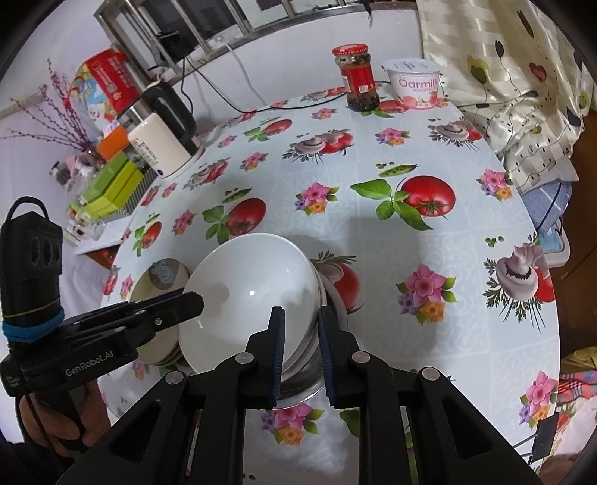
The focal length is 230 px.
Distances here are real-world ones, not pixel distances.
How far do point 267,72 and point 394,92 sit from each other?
403 mm

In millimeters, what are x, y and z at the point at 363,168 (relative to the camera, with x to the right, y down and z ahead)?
(90, -116, 287)

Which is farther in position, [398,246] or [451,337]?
[398,246]

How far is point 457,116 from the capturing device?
0.914ft

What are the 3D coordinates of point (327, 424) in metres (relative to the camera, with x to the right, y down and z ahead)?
(0.025, 0.146, 0.157)

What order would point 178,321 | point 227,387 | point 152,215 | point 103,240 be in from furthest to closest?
point 103,240, point 152,215, point 178,321, point 227,387

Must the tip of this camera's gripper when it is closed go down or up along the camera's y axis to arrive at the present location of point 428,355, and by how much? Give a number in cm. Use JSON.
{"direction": "down", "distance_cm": 4.9}

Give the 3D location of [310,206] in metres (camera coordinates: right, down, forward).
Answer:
(0.016, -0.059, 0.284)

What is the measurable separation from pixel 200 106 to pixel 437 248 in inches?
32.42

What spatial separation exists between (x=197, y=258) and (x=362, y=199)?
0.789ft

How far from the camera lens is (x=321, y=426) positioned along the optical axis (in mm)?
157

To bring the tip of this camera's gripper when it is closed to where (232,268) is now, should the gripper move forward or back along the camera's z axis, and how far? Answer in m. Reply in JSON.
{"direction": "forward", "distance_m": 0.052}

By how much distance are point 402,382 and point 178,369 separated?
0.269 m

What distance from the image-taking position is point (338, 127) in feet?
1.186

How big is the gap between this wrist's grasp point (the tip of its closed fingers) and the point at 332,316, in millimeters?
26

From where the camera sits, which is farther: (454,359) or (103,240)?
(103,240)

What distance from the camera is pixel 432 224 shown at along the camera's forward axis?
0.699 feet

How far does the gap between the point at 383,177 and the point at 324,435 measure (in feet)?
0.955

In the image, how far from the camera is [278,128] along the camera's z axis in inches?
17.10

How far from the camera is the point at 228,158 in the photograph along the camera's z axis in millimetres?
436

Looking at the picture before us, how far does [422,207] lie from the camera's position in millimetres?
227

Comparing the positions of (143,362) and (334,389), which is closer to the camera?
(334,389)

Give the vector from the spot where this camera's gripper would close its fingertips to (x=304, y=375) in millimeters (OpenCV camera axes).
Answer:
(4, 53, 23)

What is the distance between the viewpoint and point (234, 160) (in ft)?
1.380

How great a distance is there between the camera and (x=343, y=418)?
0.155m

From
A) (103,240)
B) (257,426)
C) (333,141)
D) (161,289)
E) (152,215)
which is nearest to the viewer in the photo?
(257,426)

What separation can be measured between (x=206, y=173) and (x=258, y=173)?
0.503 ft
